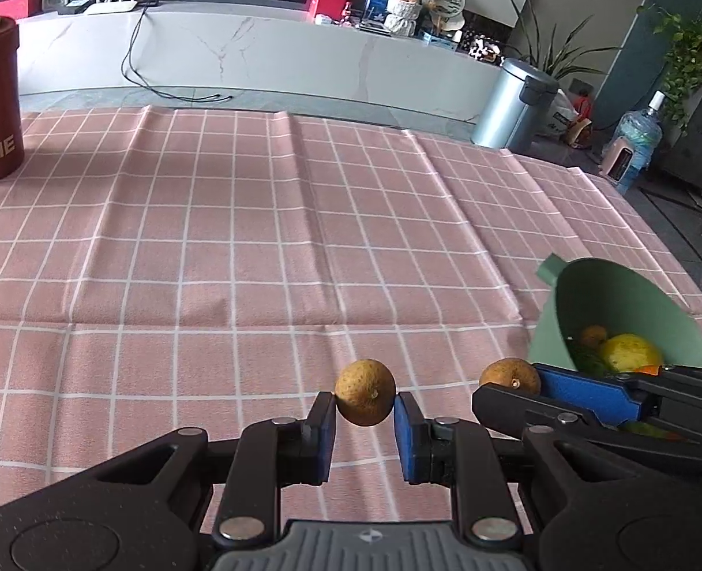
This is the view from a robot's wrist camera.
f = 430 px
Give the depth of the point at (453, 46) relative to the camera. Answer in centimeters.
168.0 centimeters
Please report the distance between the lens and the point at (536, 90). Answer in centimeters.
142.9 centimeters
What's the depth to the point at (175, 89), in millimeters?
1450 millimeters
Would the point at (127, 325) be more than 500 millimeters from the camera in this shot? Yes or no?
no
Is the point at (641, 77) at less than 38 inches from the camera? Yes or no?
no
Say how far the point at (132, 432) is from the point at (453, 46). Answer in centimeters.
195.5 centimeters
